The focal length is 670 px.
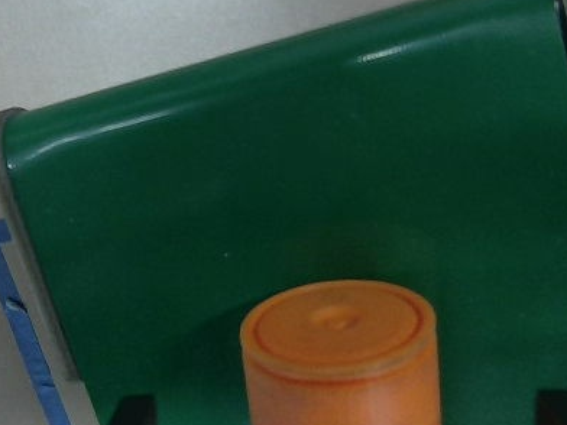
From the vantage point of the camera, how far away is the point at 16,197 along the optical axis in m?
0.19

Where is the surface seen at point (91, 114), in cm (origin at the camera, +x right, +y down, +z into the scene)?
(-5.1, -2.6, 17.8)

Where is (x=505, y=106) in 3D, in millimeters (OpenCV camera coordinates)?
(53, -25, 157)

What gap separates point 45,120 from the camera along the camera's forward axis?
0.18 metres

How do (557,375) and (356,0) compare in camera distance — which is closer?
(557,375)

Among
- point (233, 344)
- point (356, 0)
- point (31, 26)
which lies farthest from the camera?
point (31, 26)

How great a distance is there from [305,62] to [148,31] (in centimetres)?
10.1

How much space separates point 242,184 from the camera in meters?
0.17

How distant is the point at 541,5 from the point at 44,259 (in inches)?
5.73

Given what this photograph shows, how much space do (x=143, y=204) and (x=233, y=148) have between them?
30 mm

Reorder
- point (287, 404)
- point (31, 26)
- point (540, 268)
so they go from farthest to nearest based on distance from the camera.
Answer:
point (31, 26) → point (540, 268) → point (287, 404)

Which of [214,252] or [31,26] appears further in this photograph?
[31,26]

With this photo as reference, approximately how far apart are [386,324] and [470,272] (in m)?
0.03

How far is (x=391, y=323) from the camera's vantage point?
0.15 meters

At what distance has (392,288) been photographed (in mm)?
168

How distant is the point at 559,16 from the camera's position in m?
0.15

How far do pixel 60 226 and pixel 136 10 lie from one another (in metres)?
0.10

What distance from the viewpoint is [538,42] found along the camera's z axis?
0.15 meters

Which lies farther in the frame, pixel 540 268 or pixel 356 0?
pixel 356 0

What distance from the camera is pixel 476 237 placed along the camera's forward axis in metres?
0.17

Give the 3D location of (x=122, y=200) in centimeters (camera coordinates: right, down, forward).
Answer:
(-4.3, -0.3, 18.1)

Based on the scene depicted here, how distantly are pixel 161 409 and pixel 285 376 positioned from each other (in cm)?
6.8

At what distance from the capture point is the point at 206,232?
17.9 centimetres
